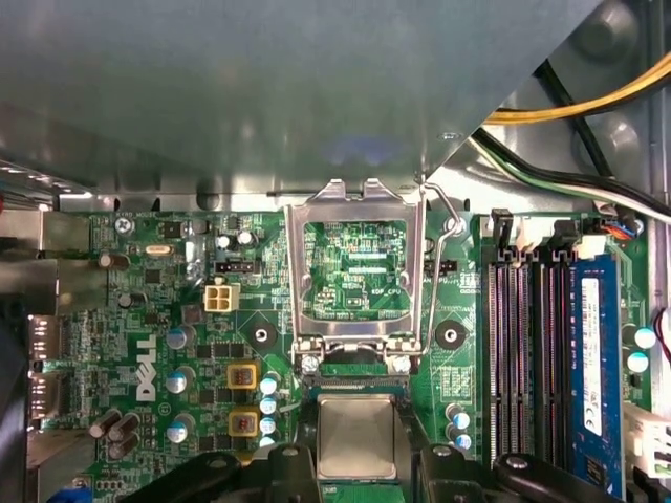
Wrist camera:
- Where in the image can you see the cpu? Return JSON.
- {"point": [356, 428]}
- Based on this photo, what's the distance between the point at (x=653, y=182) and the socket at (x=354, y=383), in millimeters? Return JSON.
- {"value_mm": 153}
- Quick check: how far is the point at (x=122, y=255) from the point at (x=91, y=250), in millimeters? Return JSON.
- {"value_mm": 12}
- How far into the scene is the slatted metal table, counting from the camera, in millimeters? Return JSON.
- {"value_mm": null}
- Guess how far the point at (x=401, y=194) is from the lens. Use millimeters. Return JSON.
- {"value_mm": 175}
